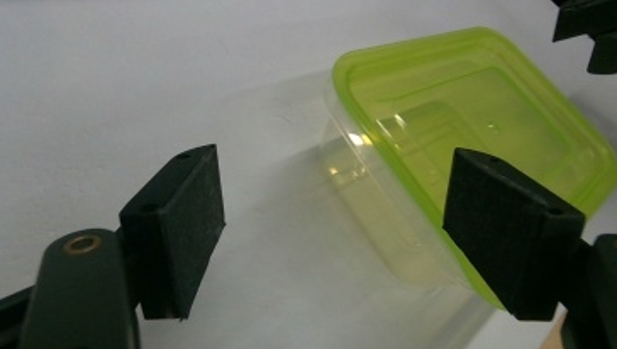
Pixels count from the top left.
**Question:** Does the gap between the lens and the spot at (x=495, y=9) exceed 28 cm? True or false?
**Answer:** True

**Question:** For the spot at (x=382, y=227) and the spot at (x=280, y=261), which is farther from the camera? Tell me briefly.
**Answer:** The spot at (x=382, y=227) is the more distant one.

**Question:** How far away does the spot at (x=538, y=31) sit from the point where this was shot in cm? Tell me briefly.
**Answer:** Around 40.2 cm.

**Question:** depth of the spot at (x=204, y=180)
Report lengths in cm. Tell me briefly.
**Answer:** Its depth is about 9.6 cm.

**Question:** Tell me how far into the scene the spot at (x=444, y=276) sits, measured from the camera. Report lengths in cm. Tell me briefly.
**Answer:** About 17.7 cm from the camera.

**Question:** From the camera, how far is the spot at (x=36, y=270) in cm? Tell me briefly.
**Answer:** Somewhere near 11.5 cm.

